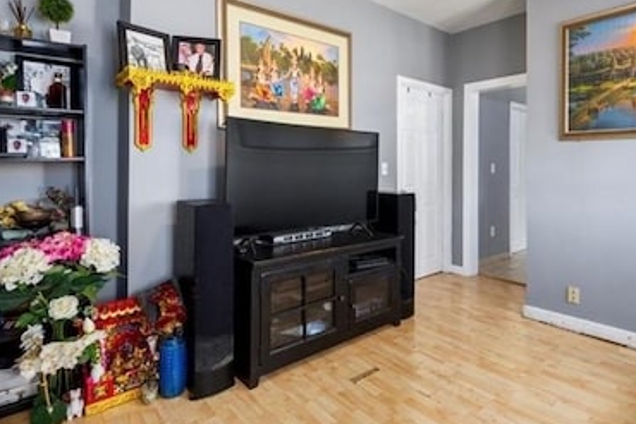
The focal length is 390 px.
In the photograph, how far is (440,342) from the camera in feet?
8.95

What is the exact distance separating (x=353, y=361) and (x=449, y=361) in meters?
0.60

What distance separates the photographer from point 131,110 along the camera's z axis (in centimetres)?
239

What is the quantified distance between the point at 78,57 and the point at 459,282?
143 inches

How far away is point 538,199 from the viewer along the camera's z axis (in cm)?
286

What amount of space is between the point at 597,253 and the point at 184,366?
2729 millimetres

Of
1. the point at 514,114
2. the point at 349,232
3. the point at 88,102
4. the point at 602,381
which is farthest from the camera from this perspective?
the point at 514,114

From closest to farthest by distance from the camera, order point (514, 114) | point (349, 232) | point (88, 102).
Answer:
1. point (88, 102)
2. point (349, 232)
3. point (514, 114)

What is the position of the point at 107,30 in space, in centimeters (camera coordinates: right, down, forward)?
(-124, -113, 250)

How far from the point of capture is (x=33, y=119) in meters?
2.36

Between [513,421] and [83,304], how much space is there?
2.18m

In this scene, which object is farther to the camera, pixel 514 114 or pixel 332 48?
pixel 514 114

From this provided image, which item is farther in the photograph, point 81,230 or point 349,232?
point 349,232

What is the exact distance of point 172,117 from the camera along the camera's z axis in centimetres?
251

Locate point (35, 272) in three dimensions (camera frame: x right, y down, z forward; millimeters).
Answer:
(-1189, 233, 1983)

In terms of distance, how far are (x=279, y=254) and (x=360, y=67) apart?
1878 millimetres

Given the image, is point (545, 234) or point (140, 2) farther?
point (545, 234)

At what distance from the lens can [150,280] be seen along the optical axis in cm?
258

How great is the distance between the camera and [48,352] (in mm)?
2046

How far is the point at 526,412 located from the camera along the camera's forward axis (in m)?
1.92

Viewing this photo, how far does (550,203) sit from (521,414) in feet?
5.20

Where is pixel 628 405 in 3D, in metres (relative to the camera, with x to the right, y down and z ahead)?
(1.58, 0.97, 1.88)

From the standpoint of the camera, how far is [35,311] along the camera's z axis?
2.07 metres
